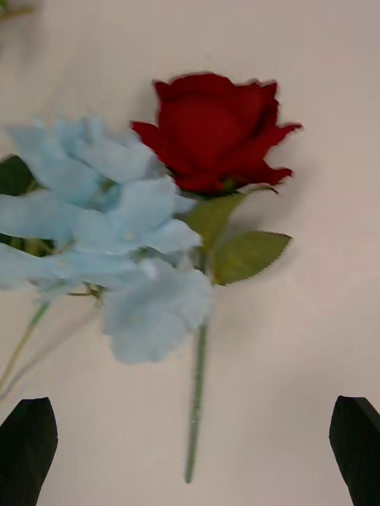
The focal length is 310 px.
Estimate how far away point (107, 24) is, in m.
0.201
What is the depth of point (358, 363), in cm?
23.8
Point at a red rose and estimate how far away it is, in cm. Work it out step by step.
Pixel: (212, 131)
Edges: (206, 195), (223, 76)
Apparent size = √((223 − 206)² + (195 − 76)²) = 120 px
Actual size ≈ 5.9 cm
Distance = focal length × actual size ÷ apparent size = 310 × 5.9 ÷ 120 = 15.2 cm
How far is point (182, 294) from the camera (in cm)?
15.1
